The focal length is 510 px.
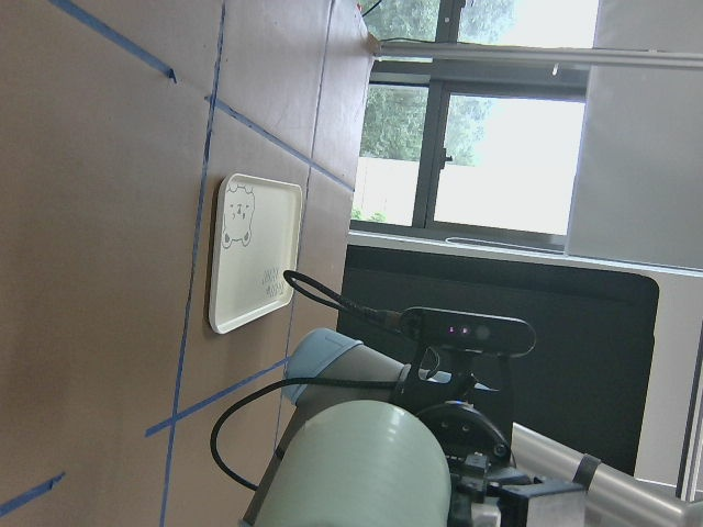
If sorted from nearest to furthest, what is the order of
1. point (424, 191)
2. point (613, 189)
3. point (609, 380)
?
point (609, 380) → point (613, 189) → point (424, 191)

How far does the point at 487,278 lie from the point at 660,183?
2.906ft

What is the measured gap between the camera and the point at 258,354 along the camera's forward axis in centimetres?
87.4

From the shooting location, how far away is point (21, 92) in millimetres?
366

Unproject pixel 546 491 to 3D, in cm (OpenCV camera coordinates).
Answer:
(9.1, 10.5, 23.9)

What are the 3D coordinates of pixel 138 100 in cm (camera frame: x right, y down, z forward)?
(-20.5, -16.0, 49.0)

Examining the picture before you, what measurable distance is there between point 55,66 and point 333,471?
37.5 cm

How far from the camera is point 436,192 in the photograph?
2.684 metres

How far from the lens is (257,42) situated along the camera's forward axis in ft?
2.353

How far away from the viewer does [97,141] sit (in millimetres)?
445

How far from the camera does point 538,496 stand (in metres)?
0.231

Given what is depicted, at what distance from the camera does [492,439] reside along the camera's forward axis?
297 mm

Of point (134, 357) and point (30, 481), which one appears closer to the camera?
point (30, 481)

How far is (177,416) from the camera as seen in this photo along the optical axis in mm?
641

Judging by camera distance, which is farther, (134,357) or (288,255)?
(288,255)

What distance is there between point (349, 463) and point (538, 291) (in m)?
1.976

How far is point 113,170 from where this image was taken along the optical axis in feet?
1.541

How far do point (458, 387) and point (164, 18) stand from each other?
1.480 ft

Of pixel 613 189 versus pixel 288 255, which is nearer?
pixel 288 255

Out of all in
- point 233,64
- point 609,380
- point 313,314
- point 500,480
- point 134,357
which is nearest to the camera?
point 500,480

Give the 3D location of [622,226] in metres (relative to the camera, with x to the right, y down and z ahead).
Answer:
(1.181, -0.174, 2.233)

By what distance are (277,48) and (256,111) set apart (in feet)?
0.384

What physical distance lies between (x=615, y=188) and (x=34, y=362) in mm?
2352
